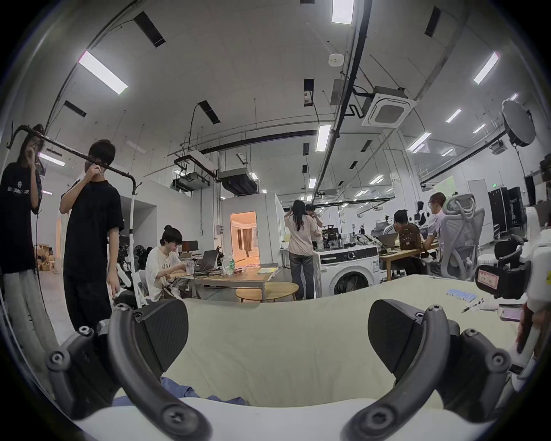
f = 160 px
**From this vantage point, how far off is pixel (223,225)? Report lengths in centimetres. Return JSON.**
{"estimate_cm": 656.1}

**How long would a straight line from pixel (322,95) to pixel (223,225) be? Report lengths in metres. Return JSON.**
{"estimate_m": 6.091}

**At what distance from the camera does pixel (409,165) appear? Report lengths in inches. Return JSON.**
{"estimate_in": 201.1}

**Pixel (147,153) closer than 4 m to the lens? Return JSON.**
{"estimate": false}

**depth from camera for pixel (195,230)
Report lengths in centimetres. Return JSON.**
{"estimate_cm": 572.9}

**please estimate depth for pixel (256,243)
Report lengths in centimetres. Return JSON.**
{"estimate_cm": 652.1}

